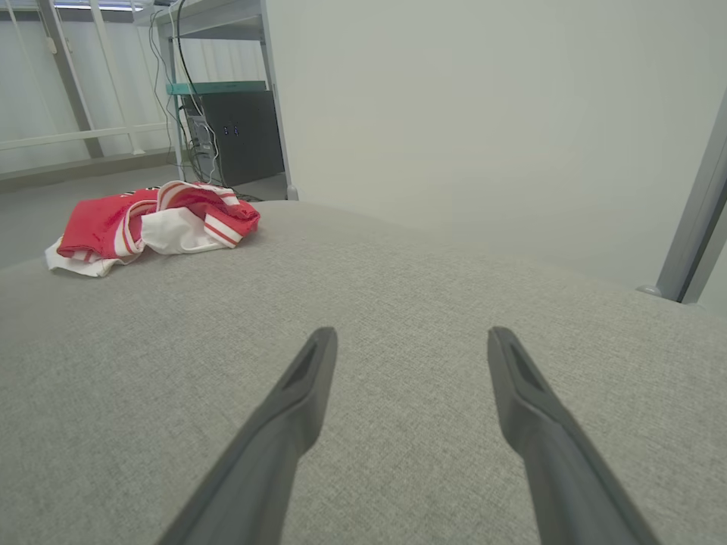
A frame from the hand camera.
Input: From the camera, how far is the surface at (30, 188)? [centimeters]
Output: ~204.3 cm
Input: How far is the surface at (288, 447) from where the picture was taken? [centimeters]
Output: ~7.2 cm
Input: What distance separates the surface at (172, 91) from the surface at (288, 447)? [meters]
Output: ~1.949 m
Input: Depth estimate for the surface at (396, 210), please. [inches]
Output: ~34.6 in
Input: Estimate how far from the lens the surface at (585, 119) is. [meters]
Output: ~0.538 m
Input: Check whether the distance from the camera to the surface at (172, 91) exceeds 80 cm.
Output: yes
